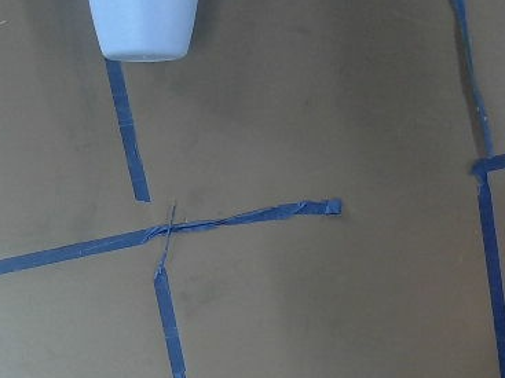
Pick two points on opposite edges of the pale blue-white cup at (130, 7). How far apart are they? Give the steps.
Physical size ~ 6.3 cm
Endpoints: (91, 7), (196, 7)
Apparent size = 196 - 91 = 105 px
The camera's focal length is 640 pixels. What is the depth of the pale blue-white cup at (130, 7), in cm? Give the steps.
Depth = focal length * physical size / apparent size = 640 * 6.3 / 105 = 38.4 cm
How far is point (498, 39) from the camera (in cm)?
44.2
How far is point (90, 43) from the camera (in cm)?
43.1
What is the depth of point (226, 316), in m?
0.46
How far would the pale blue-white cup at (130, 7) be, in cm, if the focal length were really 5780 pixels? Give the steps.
Depth = focal length * physical size / apparent size = 5780 * 6.3 / 105 = 346.8 cm
